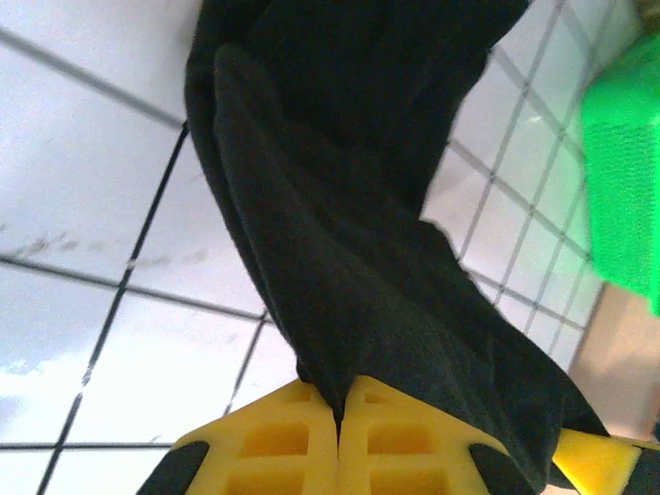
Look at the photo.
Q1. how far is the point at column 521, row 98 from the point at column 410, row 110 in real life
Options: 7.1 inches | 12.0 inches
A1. 7.1 inches

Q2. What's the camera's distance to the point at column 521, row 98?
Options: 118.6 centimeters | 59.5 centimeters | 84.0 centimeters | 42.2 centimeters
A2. 42.2 centimeters

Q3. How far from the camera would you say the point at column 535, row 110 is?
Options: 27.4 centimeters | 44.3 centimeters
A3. 44.3 centimeters

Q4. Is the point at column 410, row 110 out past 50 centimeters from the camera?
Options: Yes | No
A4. No

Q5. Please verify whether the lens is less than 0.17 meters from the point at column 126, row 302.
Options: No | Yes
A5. No

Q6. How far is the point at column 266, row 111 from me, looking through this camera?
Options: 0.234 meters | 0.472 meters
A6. 0.234 meters

